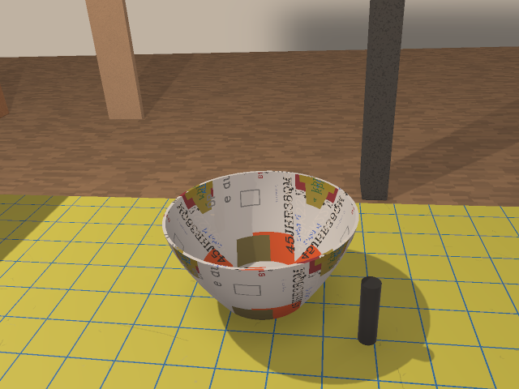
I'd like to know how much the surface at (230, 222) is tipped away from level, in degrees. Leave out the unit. 62
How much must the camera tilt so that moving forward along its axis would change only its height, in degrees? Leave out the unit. 62
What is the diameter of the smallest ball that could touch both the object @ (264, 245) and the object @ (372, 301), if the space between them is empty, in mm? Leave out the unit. 27
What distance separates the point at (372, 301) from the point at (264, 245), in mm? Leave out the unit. 176
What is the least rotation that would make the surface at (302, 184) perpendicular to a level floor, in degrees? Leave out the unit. 14
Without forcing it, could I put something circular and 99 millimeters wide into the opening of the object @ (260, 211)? yes
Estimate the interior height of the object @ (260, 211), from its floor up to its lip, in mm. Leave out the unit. 95
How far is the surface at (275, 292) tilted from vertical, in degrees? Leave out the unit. 25
